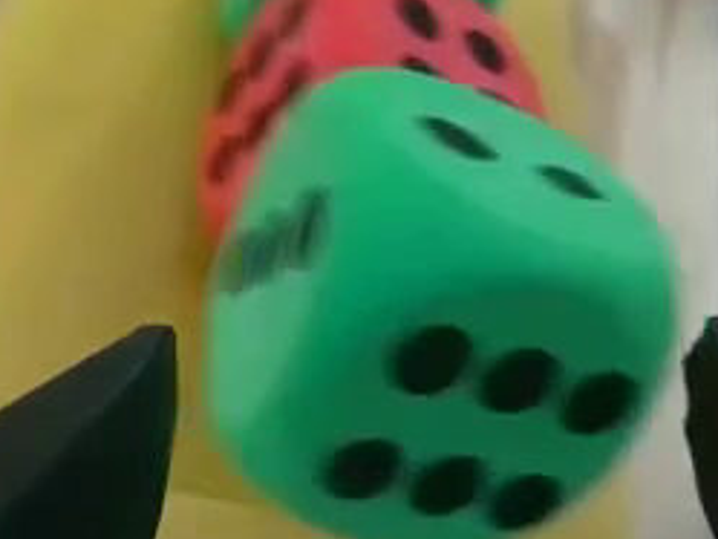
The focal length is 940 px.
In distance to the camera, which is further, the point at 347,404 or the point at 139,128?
the point at 139,128

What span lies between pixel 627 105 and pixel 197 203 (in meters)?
0.244

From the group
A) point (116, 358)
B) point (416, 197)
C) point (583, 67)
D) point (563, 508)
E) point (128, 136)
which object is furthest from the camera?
point (583, 67)

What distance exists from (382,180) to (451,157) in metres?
0.016

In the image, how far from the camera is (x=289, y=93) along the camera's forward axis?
0.250 metres

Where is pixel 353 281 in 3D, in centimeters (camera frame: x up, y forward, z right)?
(-0.2, 16.7, -0.1)

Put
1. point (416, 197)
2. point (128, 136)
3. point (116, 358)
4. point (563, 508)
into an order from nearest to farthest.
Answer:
point (116, 358) < point (416, 197) < point (563, 508) < point (128, 136)

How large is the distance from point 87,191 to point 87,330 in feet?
0.152

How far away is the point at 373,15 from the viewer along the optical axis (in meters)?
0.251

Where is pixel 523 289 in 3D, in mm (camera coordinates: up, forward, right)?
(-3, 167, 29)

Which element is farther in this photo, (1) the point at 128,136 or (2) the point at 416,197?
(1) the point at 128,136

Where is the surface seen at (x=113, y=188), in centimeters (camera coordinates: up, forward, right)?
(2.6, 29.3, -7.7)

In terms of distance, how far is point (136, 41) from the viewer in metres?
0.323

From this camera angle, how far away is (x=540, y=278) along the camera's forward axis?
6.59 inches

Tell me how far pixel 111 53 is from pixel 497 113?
0.164 metres

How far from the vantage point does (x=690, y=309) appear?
1.337 ft

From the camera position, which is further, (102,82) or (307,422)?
(102,82)

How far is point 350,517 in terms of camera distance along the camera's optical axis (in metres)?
0.194

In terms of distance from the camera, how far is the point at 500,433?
0.186 meters

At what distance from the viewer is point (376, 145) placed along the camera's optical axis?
17.7 cm

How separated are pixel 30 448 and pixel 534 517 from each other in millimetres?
149

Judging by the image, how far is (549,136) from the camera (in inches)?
8.20

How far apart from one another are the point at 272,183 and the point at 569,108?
0.262 meters
